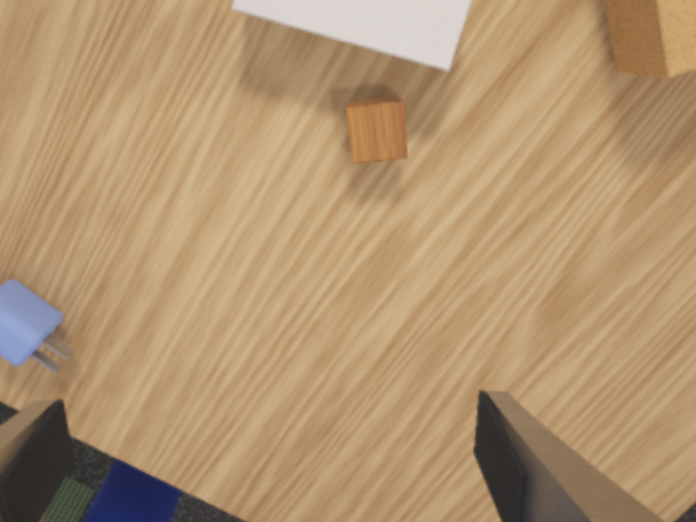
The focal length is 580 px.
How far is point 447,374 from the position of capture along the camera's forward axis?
0.38m

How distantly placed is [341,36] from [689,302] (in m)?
0.27

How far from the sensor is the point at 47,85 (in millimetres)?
314

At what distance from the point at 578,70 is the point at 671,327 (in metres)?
0.17

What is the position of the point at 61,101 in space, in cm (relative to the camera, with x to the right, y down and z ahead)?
(-15.9, -8.9, 31.7)

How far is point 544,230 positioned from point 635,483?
0.676ft

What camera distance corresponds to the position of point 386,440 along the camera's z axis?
40.3cm

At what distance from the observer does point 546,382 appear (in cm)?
38.8

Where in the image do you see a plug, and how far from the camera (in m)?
(17, 325), 0.328 m

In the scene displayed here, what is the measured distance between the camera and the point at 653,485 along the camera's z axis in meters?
0.42

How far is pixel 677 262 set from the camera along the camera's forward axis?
14.08 inches

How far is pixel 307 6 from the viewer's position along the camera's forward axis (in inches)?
10.41

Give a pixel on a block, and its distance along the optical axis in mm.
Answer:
(377, 130), 297 mm

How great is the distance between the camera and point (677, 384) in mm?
389

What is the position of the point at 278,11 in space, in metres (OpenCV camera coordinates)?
(-0.032, -0.114, 0.265)

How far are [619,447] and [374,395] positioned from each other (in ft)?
0.57
